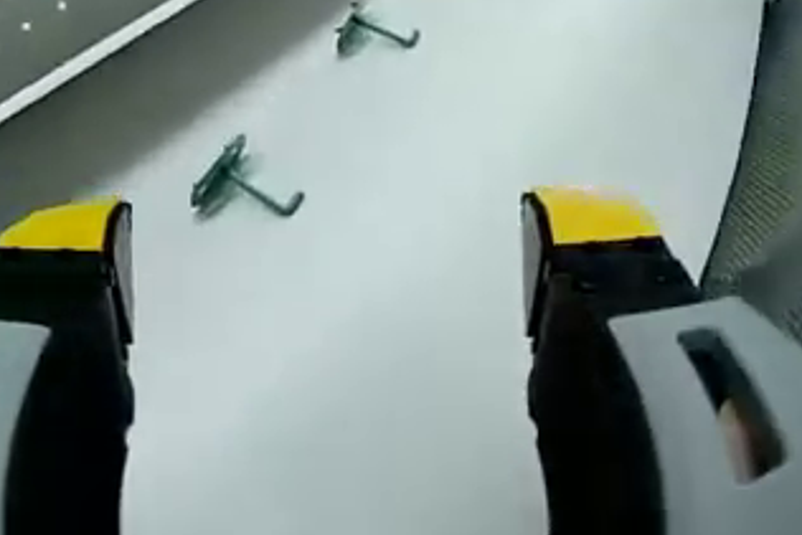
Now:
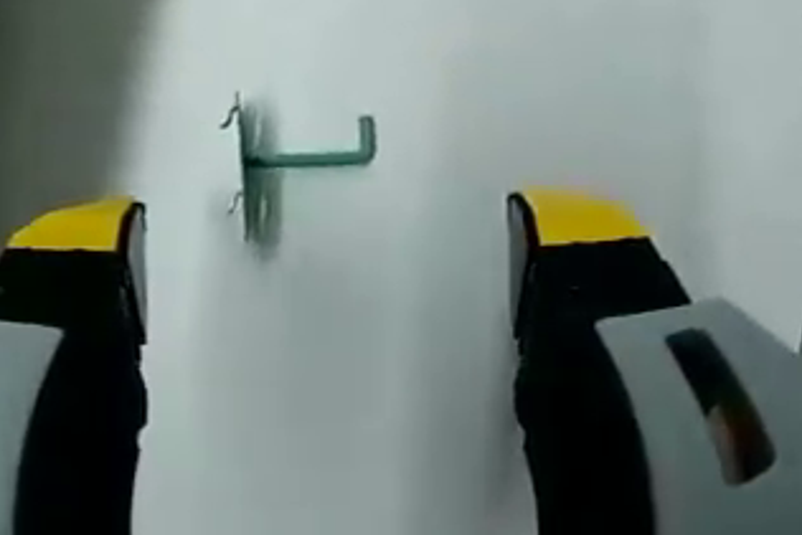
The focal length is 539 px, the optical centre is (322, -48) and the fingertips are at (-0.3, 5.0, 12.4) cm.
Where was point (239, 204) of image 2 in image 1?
[205, 191]
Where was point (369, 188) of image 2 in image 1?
[288, 231]
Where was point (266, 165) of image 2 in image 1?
[233, 180]
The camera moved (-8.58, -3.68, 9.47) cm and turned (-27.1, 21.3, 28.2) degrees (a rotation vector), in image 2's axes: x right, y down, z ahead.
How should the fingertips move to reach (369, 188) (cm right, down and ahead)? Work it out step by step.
In image 1: (288, 231)
Lens distortion: significant, but it mostly cancels in the depth
Corrected for the turn = (288, 231) rotated by (27.1, -21.3, -28.2) degrees = (167, 0)
Disparity in x = 167 - 369 = -202 px
Pixels from centre = 167 - 322 = -155 px
Depth = (focal length × move right - pixels from centre × move ahead) / disparity = (539 × (-8.58) - (-155) × 9.47) / (-202) = (-4624.62 - (-1467.85)) / (-202) = -3156.77 / (-202) = 15.6 cm
Right of the camera ≈ 1.4 cm
Down from the camera ≈ 7.4 cm
Offset = (right, down, depth) - fingertips = (1.4, 7.4, 15.6) - (-0.3, 5.0, 12.4) = (1.7, 2.4, 3.2) cm
Between the fingers? no
